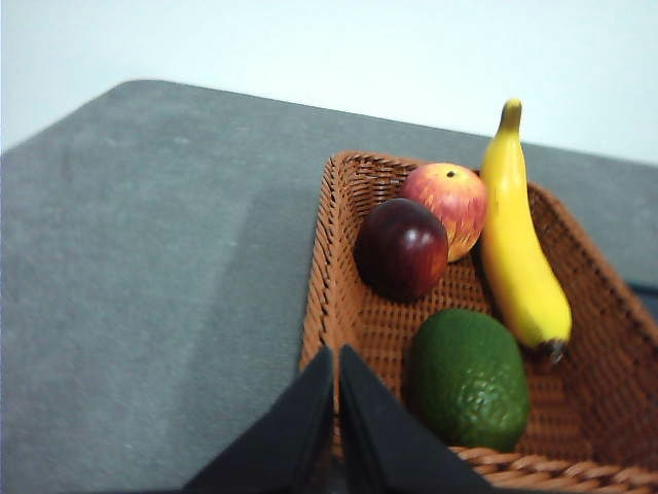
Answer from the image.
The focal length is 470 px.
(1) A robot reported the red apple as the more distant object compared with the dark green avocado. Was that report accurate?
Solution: yes
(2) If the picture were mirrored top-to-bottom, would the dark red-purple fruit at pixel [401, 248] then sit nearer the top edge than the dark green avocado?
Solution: no
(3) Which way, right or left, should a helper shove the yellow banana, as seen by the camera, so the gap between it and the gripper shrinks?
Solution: left
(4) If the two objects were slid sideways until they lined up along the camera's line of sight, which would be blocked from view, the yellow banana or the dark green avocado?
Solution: the yellow banana
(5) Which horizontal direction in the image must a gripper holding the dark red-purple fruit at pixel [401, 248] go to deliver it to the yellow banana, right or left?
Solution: right
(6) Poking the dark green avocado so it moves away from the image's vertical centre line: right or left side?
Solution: left
